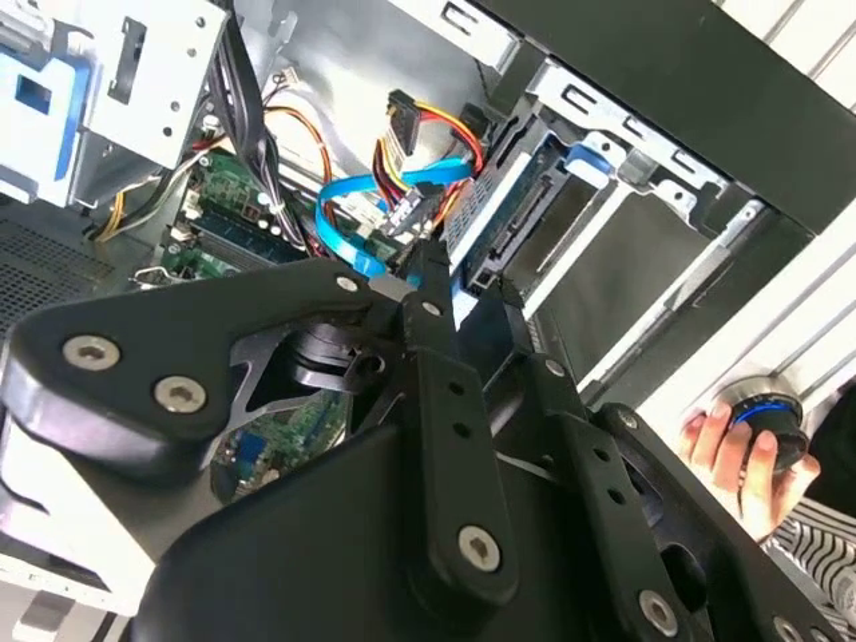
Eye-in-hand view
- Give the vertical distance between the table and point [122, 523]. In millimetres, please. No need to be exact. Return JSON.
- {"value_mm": 320}
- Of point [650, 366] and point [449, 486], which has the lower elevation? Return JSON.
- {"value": "point [650, 366]"}
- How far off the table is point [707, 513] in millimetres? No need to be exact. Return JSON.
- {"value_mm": 295}
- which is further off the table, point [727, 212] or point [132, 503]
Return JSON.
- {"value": "point [132, 503]"}
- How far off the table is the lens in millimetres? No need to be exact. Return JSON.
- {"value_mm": 360}
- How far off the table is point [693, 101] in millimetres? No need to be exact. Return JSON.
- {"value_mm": 177}
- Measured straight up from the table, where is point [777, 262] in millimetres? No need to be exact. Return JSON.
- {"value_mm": 177}
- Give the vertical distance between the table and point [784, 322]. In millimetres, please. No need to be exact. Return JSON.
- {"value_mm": 0}
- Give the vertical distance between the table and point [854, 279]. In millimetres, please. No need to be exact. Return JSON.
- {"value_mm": 0}
